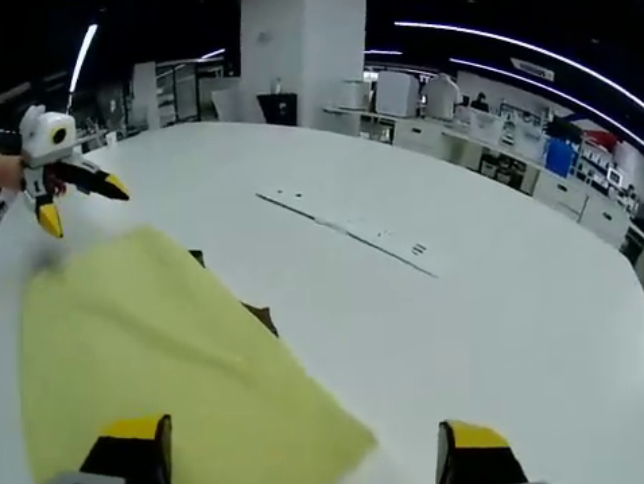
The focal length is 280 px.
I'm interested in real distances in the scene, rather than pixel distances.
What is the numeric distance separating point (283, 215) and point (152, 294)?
20.3 cm

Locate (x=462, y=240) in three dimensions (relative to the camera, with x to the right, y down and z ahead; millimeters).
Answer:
(191, -8, 354)

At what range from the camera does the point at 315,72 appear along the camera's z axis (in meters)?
2.548

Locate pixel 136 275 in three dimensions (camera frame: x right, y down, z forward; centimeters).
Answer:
(-18.9, 2.8, 24.5)

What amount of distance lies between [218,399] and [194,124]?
66.36 inches

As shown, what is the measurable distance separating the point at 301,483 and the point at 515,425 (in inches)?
5.97

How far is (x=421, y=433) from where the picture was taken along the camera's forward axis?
5.35 inches

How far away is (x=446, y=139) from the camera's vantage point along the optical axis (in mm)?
2016

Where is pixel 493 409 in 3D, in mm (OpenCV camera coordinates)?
(125, 110, 147)

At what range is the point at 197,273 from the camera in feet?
0.828

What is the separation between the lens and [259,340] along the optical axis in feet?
0.621

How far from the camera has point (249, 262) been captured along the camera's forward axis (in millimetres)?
280

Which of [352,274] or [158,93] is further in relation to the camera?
[158,93]

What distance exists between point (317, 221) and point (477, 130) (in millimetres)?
2031

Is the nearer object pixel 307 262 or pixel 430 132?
pixel 307 262

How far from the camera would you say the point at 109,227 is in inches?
13.66

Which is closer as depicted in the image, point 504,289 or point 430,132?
point 504,289

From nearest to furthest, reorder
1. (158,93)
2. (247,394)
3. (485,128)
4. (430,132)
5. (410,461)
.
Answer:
(410,461) < (247,394) < (485,128) < (430,132) < (158,93)

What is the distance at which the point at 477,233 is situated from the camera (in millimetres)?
379

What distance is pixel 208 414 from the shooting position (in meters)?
0.135

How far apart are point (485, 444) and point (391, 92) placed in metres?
2.509

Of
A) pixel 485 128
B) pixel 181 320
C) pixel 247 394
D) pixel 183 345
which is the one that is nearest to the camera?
pixel 247 394

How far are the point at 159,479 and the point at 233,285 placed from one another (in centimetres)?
20.3
